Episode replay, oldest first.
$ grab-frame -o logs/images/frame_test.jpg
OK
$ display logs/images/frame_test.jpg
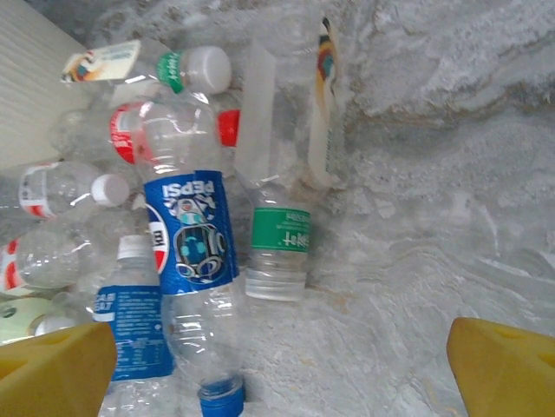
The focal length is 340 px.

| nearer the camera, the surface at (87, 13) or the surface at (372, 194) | The surface at (372, 194) |
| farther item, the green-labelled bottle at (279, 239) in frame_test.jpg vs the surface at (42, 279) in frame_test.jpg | The surface at (42, 279) in frame_test.jpg |
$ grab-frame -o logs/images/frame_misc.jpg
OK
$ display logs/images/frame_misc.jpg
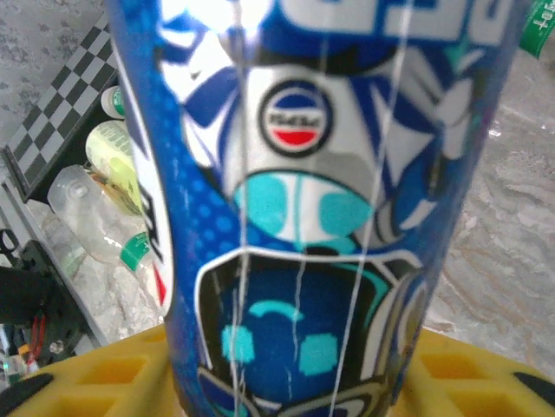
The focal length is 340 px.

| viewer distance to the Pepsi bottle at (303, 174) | 4cm |
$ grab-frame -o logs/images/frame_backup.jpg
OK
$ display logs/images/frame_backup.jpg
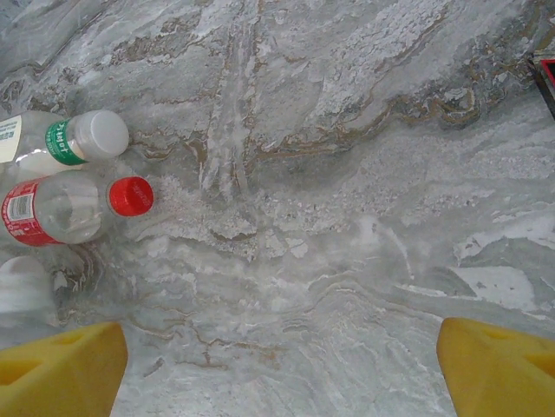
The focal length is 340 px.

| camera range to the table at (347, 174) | 21cm |
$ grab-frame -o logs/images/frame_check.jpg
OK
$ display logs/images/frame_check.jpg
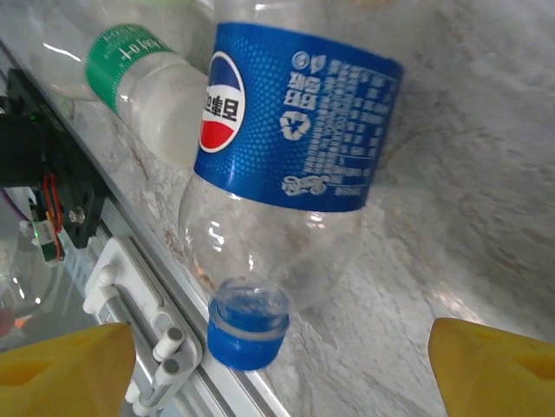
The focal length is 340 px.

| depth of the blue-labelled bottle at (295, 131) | 8cm |
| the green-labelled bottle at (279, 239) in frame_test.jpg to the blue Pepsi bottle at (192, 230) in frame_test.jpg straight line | 6cm |
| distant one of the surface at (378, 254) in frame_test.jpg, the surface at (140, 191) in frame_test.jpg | The surface at (140, 191) in frame_test.jpg |
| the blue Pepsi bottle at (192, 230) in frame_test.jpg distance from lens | 22cm |
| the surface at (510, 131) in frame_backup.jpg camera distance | 17cm |
